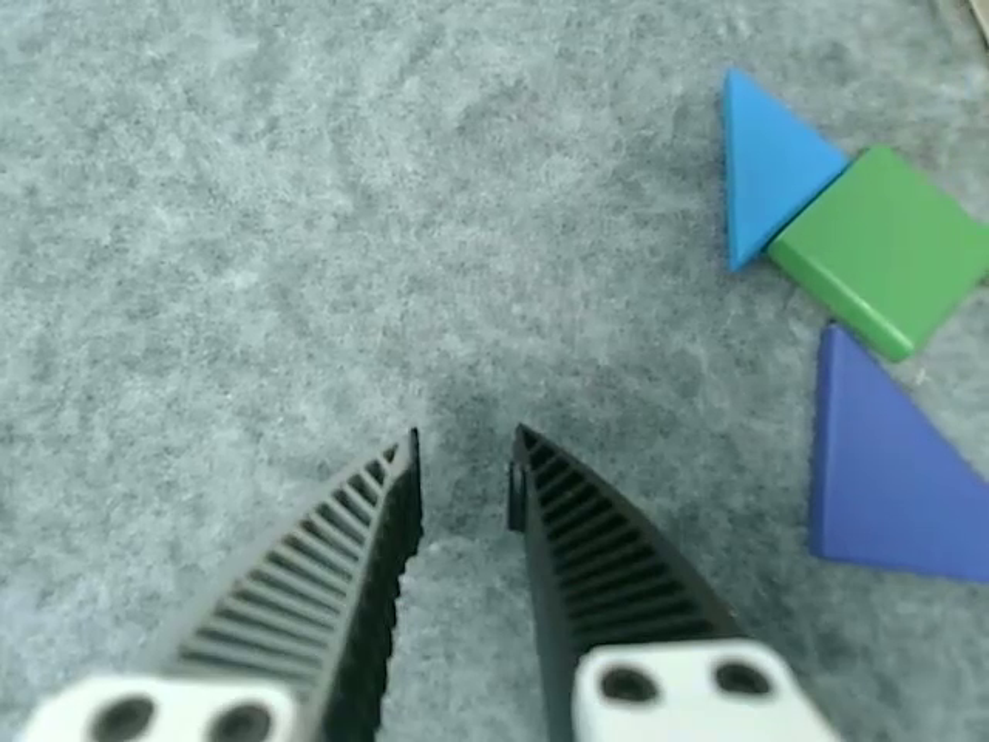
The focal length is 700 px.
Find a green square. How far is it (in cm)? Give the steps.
Position in the image: (884, 248)
Edges: (822, 194), (952, 308)
Size in the image = sqrt((952 - 822)^2 + (308 - 194)^2) = 173 px
Actual size ≈ 3.4 cm
Distance = focal length * actual size / size in the image = 700 * 3.4 / 173 = 13.8 cm
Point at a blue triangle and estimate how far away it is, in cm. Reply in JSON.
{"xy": [898, 503], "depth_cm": 13.6}
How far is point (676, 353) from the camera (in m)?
0.153
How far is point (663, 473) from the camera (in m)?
0.148
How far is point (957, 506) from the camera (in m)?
0.134
